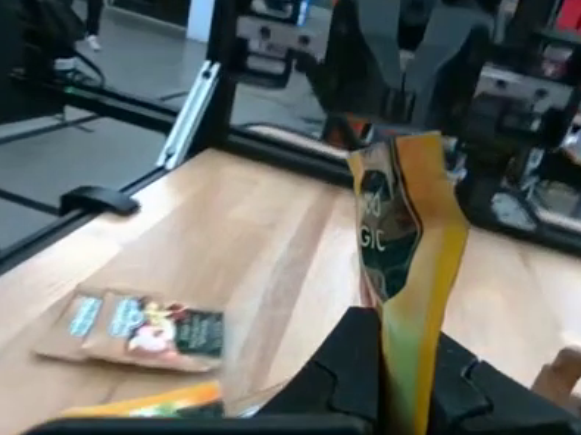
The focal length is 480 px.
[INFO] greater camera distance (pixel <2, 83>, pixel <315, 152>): pixel <2, 83>
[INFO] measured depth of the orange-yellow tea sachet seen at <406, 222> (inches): 3
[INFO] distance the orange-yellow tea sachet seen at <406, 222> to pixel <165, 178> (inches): 19
